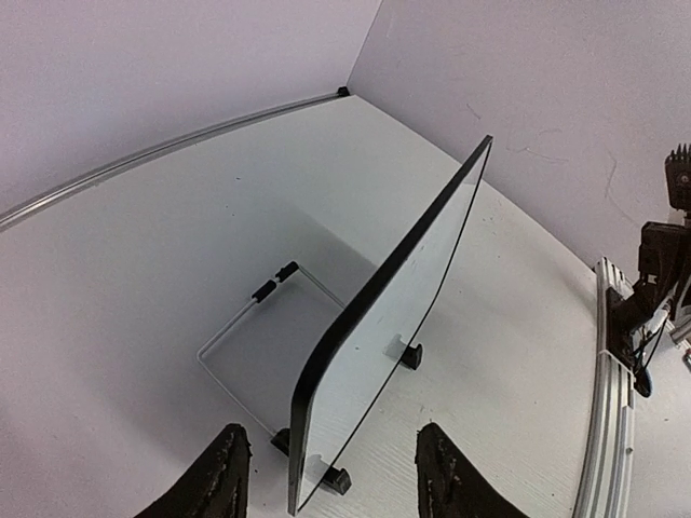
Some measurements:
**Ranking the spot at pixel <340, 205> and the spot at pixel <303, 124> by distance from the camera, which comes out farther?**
The spot at pixel <303, 124>

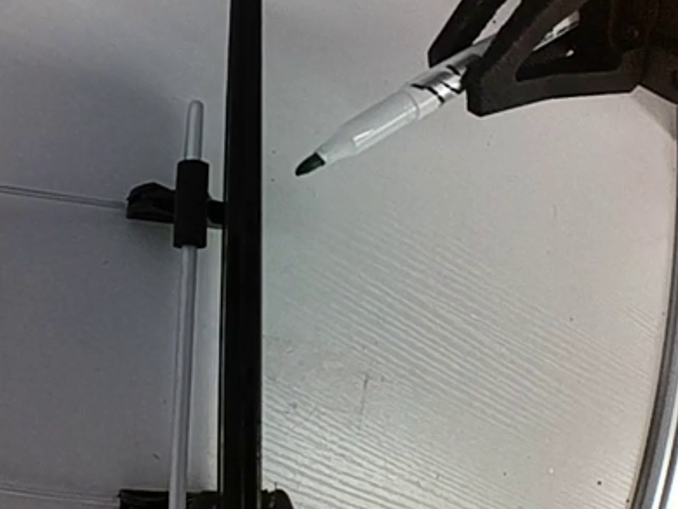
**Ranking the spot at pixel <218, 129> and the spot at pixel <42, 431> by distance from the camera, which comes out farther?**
The spot at pixel <218, 129>

